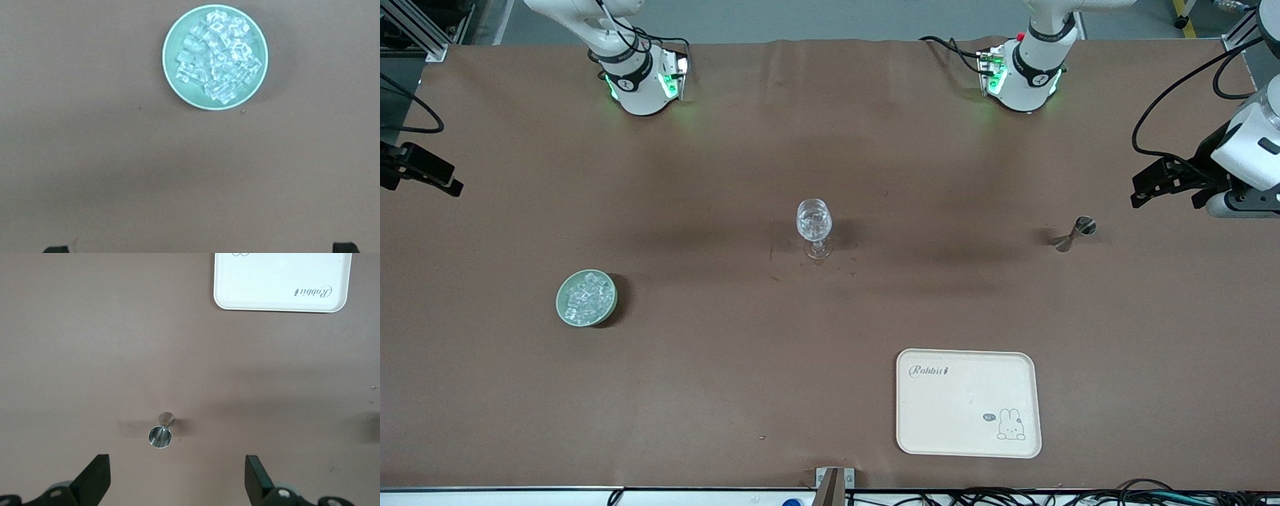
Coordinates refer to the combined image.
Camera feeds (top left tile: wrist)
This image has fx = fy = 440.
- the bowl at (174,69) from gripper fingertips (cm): 43.2
